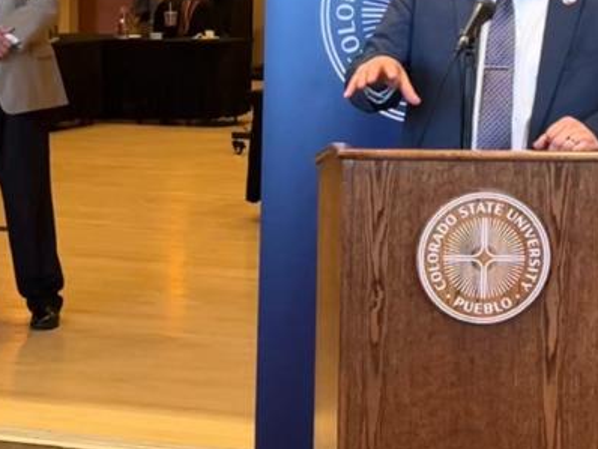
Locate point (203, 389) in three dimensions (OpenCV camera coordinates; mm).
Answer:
(-296, 512, 5936)

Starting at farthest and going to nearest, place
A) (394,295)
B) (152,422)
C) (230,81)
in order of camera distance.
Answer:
(230,81) → (152,422) → (394,295)

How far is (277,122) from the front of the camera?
4.32 m

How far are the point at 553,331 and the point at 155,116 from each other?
39.6 ft

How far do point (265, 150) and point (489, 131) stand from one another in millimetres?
830

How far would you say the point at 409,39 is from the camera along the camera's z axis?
3.72 m

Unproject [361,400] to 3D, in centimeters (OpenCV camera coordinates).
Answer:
(10, 29, 313)

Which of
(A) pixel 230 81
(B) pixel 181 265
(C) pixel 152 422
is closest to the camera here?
(C) pixel 152 422

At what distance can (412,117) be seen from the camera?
12.3 ft

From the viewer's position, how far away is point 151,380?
6.03 meters

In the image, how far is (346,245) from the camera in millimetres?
3106

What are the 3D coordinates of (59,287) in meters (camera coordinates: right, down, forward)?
(-0.87, 0.23, 6.91)

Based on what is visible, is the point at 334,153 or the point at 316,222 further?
the point at 316,222

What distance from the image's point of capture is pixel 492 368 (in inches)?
123

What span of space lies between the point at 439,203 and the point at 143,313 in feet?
13.6

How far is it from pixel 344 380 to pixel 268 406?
1.34 metres

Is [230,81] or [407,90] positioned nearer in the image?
[407,90]

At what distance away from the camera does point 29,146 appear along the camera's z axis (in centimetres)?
659

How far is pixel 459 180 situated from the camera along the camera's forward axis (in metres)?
3.08

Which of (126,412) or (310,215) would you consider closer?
(310,215)

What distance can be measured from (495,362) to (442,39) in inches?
31.5

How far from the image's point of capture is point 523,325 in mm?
3125

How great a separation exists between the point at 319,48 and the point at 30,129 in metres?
2.50
